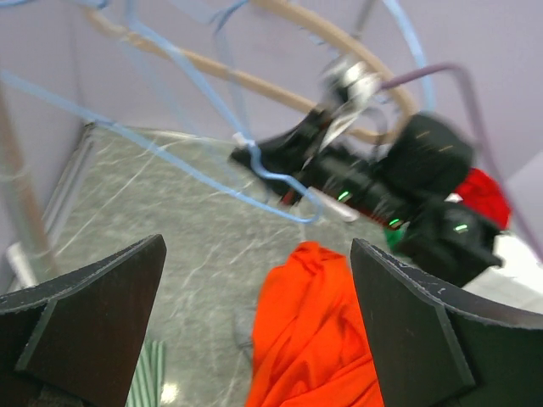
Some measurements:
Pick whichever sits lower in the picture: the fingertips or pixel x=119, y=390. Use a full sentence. Pixel x=119, y=390 is lower in the picture.
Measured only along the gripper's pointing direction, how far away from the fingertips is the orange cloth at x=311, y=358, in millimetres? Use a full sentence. Projected onto the approach axis, the distance from the fingertips to the orange cloth at x=311, y=358 comes to 60 mm.
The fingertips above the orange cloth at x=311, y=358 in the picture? Yes.
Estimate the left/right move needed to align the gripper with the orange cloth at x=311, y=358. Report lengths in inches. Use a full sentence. Compared with the fingertips, the orange cloth at x=311, y=358 sits off to the side by 2.7 in right.
